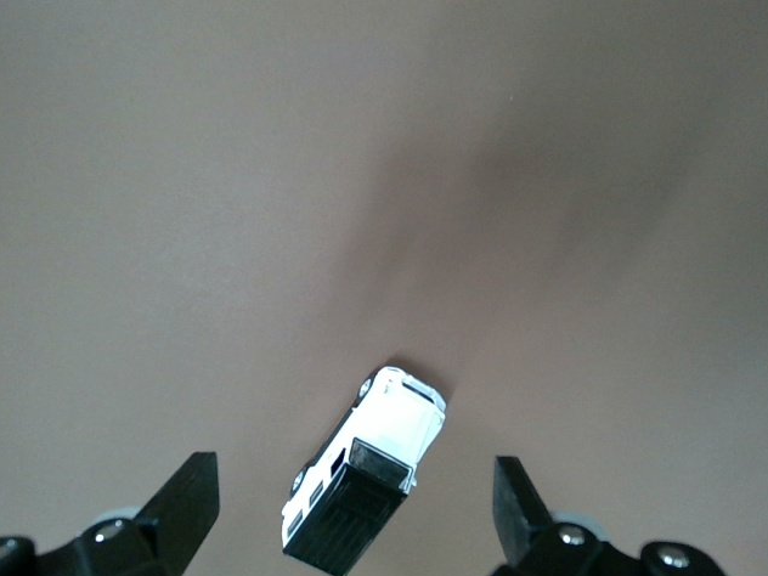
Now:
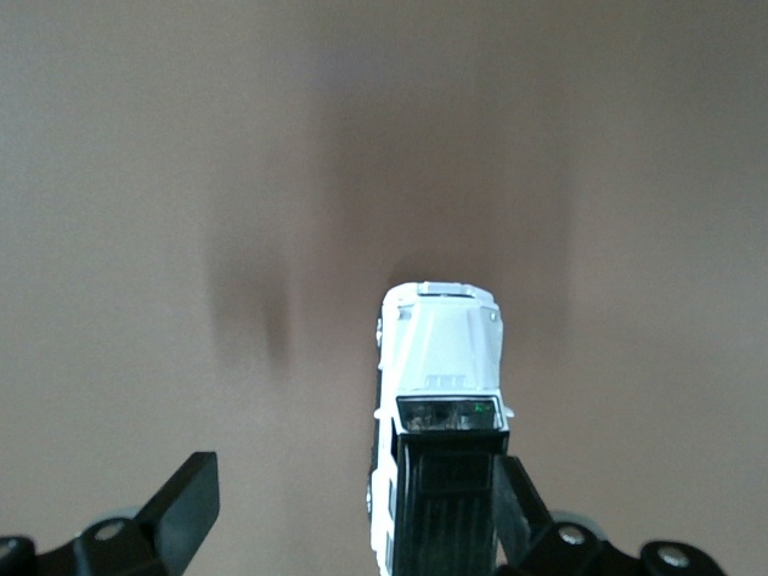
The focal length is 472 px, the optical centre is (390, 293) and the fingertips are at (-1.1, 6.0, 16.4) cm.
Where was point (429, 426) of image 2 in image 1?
[363, 466]
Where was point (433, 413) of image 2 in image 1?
[370, 459]
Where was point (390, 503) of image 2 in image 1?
[313, 496]
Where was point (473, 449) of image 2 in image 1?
[381, 494]
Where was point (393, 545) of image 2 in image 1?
[302, 521]
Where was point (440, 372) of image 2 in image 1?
[388, 436]
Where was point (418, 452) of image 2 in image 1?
[349, 478]
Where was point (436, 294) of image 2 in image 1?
[413, 389]
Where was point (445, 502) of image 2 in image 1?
[347, 514]
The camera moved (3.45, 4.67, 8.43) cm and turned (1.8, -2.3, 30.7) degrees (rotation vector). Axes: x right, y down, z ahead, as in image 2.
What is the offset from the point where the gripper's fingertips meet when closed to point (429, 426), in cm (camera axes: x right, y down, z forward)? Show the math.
In image 1: (363, 466)
Lens distortion: small
With the camera's turn undone = (363, 466) rotated by (-1.8, 2.3, -30.7) degrees = (478, 467)
Disparity in x = 478 - 429 = 49 px
Pixels from centre = 478 - 390 = 88 px
Depth = (focal length * move right - pixels from centre * move ahead) / disparity = (472 * 3.45 - 88 * 8.43) / 49 = (1628.4 - 741.84) / 49 = 886.56 / 49 = 18.1 cm
Right of the camera = (x - centre x) * depth / focal length = (429 - 390) * 18.1 / 472 = 1.5 cm
Down from the camera = (y - centre y) * depth / focal length = (426 - 293) * 18.1 / 472 = 5.1 cm
From the fingertips = (right, down, depth) - fingertips = (1.5, 5.1, 18.1) - (-1.1, 6.0, 16.4) = (2.6, -0.9, 1.7) cm
Would closing now pinch that exact spot? no
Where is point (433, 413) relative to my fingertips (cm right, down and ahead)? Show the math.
In image 1: (370, 459)
Lens distortion: small
With the camera's turn undone = (370, 459) rotated by (-1.8, 2.3, -30.7) degrees = (481, 457)
Disparity in x = 481 - 433 = 48 px
Pixels from centre = 481 - 390 = 91 px
Depth = (focal length * move right - pixels from centre * move ahead) / disparity = (472 * 3.45 - 91 * 8.43) / 48 = (1628.4 - 767.13) / 48 = 861.27 / 48 = 17.9 cm
Right of the camera = (x - centre x) * depth / focal length = (433 - 390) * 17.9 / 472 = 1.6 cm
Down from the camera = (y - centre y) * depth / focal length = (413 - 293) * 17.9 / 472 = 4.6 cm
From the fingertips = (right, down, depth) - fingertips = (1.6, 4.6, 17.9) - (-1.1, 6.0, 16.4) = (2.7, -1.4, 1.5) cm
Would closing now pinch that exact spot? no
